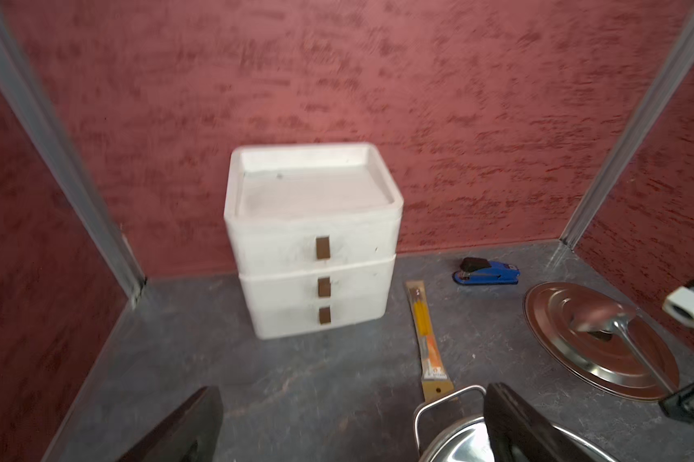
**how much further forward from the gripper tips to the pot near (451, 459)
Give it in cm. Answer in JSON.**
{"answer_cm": 10.0}

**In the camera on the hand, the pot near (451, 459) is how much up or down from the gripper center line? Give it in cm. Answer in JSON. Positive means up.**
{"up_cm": -23.7}

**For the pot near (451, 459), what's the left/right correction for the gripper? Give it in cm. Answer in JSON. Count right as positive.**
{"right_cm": 10.4}

